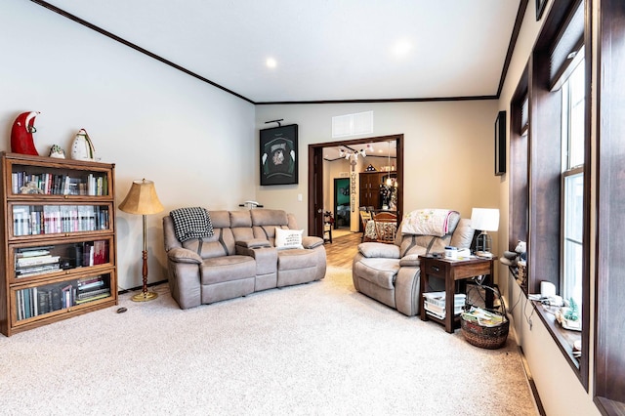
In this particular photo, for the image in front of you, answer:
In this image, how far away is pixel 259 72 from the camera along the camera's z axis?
3947 millimetres

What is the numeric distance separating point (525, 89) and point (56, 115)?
4214 millimetres

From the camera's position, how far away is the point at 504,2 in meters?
2.21

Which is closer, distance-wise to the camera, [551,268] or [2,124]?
[551,268]

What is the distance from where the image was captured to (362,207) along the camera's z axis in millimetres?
10180

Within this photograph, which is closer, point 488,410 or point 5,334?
point 488,410

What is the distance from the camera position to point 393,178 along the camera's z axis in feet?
33.2

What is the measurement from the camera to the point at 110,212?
9.99ft

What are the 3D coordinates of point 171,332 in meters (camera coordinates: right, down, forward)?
(-1.17, 1.03, 2.45)

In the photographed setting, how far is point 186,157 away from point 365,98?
9.21 feet

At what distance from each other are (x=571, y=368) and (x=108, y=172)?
12.3 feet

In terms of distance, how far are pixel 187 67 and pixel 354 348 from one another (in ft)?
13.1

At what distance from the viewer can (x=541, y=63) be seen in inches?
69.5

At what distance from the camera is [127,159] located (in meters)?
3.50

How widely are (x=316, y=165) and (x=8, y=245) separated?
397cm

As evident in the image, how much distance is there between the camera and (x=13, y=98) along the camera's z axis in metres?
2.61

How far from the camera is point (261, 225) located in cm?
427

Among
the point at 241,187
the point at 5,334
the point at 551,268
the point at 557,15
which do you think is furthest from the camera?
the point at 241,187

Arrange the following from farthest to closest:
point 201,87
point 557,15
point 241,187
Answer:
1. point 241,187
2. point 201,87
3. point 557,15

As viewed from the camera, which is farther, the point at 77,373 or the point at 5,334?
the point at 5,334

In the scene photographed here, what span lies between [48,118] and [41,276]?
150 cm

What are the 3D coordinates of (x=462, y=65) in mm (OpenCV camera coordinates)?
(1637, -1552, 3217)

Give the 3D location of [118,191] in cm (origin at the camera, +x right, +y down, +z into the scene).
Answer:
(-227, -19, 345)
